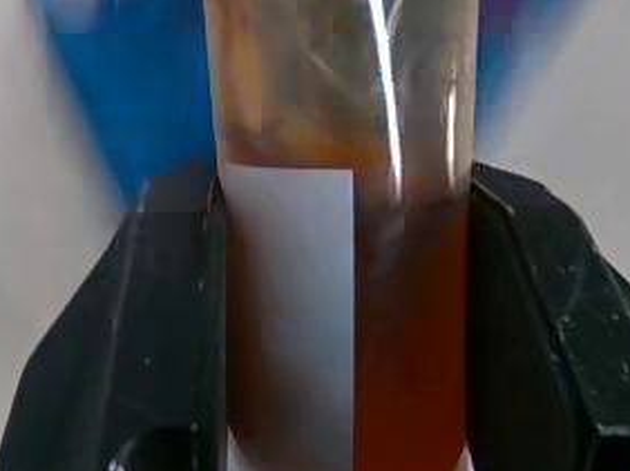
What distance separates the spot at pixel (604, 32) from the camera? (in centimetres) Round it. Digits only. 26
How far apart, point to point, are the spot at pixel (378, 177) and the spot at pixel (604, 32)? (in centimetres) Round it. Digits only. 21
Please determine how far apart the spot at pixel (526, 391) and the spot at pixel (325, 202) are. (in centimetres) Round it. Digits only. 2
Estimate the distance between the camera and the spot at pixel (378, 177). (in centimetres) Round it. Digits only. 8
